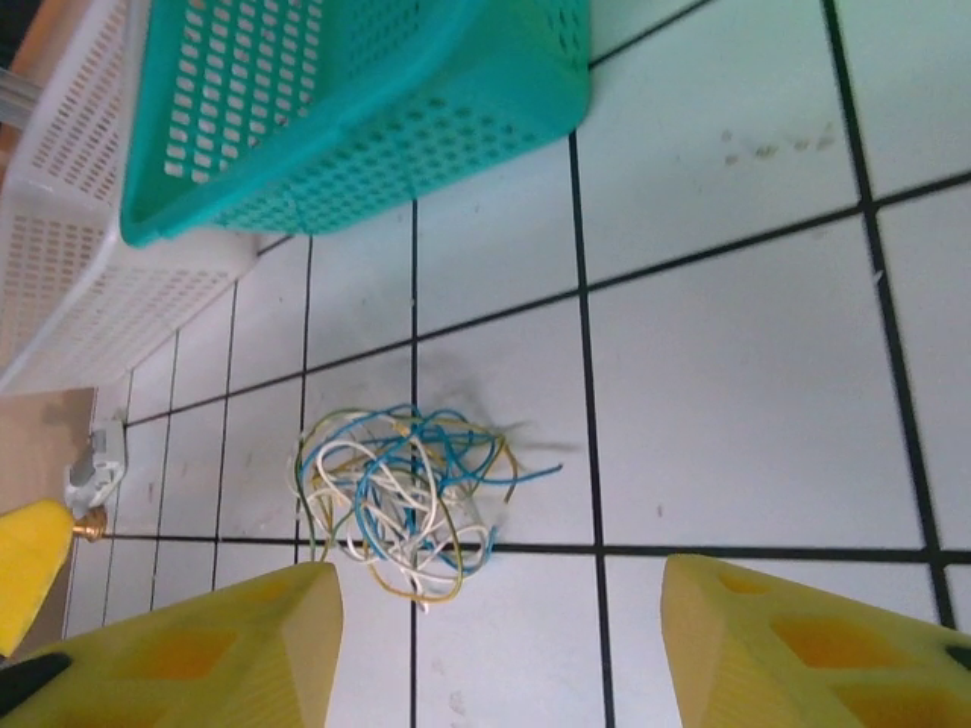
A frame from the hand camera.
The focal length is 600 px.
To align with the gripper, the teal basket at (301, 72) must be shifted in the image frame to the right.
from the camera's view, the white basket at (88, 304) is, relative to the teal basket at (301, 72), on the left.
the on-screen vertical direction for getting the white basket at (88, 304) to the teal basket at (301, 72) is up
